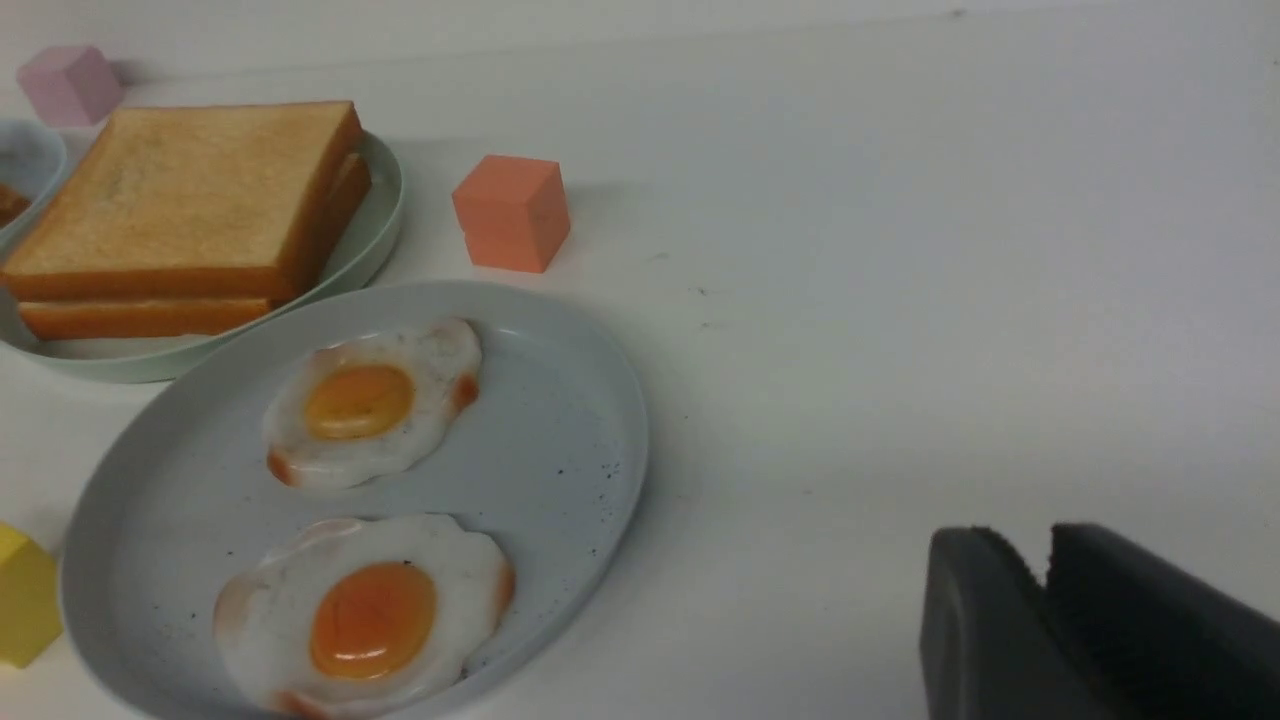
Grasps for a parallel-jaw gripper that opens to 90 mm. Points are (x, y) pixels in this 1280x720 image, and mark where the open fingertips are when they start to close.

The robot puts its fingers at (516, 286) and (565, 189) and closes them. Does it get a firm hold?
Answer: Yes

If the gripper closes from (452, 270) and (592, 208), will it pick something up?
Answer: Yes

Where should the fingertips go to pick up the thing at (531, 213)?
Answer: [[447, 217], [598, 248]]

